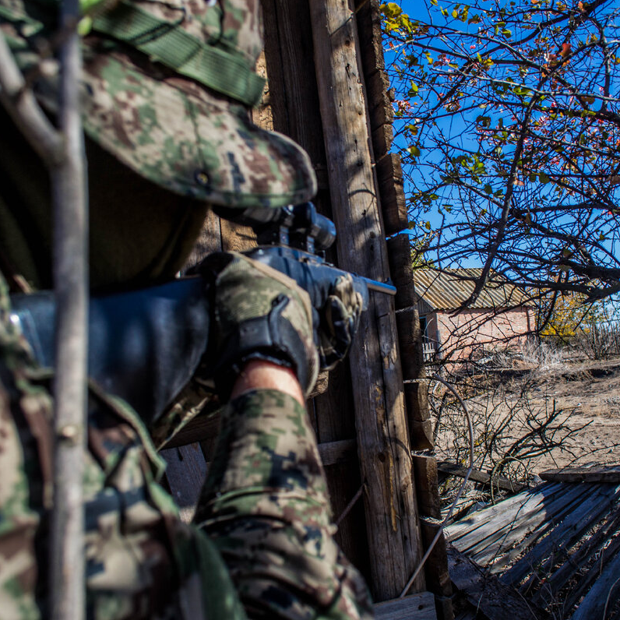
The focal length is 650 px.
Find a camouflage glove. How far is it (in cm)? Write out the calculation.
Position in the image: (258, 319)
Edges: (213, 254), (307, 392)
Size in pixels = √((307 - 213)² + (392 - 254)²) = 167 px
Real size ≈ 15.1 cm
Distance from the camera = focal length × real size / size in pixels = 650 × 15.1 / 167 = 58.8 cm
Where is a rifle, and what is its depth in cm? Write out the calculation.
Position in the image: (179, 311)
Edges: (41, 365), (333, 239)
Size in pixels = √((333 - 41)² + (365 - 239)²) = 318 px
Real size ≈ 28.3 cm
Distance from the camera = focal length × real size / size in pixels = 650 × 28.3 / 318 = 57.8 cm
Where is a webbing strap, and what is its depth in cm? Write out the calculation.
Position in the image: (181, 52)
Edges: (100, 15), (260, 91)
Size in pixels = √((260 - 100)² + (91 - 15)²) = 177 px
Real size ≈ 15.6 cm
Distance from the camera = focal length × real size / size in pixels = 650 × 15.6 / 177 = 57.3 cm
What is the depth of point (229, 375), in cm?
56.1
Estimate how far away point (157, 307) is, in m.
0.583
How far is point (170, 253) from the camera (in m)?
0.640
